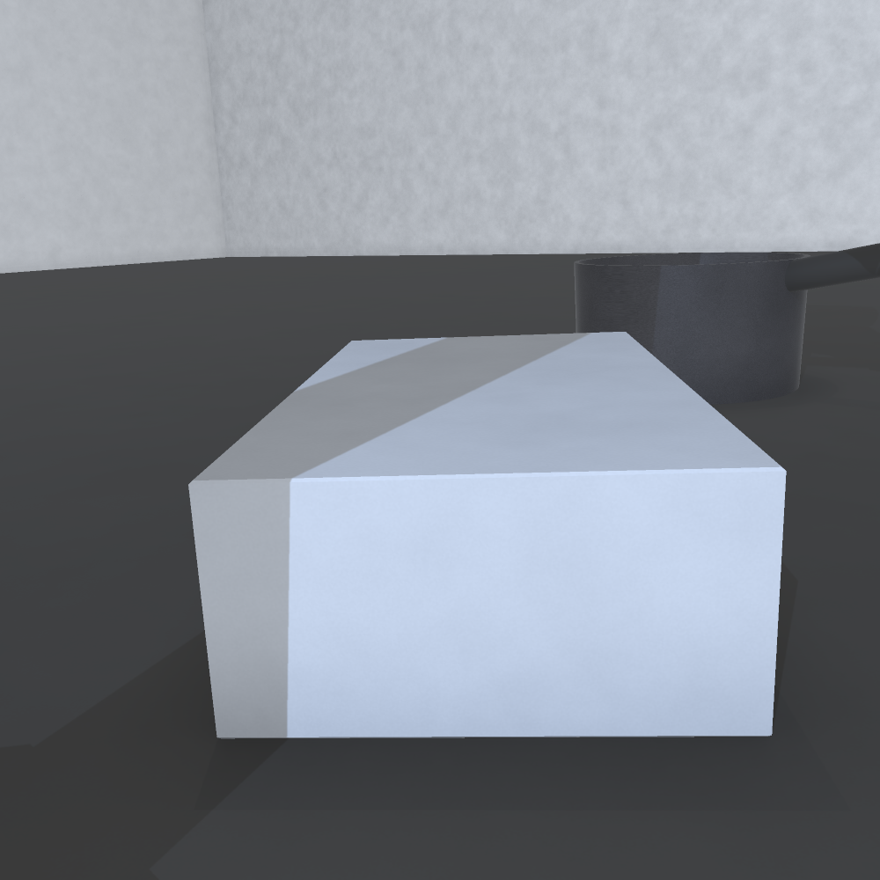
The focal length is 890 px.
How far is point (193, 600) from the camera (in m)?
0.326
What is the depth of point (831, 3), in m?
2.349
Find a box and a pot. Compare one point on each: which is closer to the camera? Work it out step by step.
Box: at (491, 550), depth ≈ 21.9 cm
Pot: at (716, 312), depth ≈ 59.8 cm
Depths: 21.9 < 59.8
Closer to the camera: box
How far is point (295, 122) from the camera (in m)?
3.685
